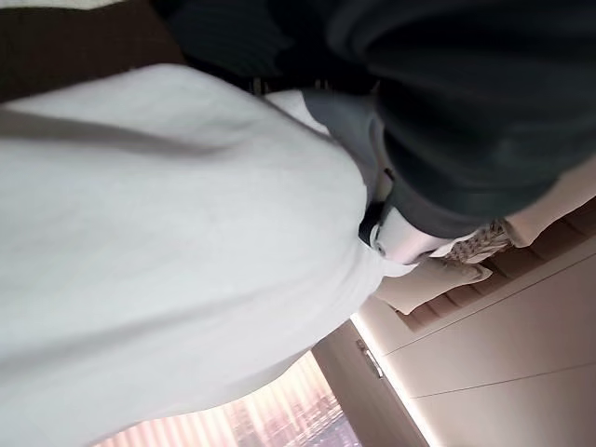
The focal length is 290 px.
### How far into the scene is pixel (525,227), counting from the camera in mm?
947 mm.

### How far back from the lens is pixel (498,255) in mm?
1053 mm.

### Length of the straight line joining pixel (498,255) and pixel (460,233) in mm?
1095 mm.

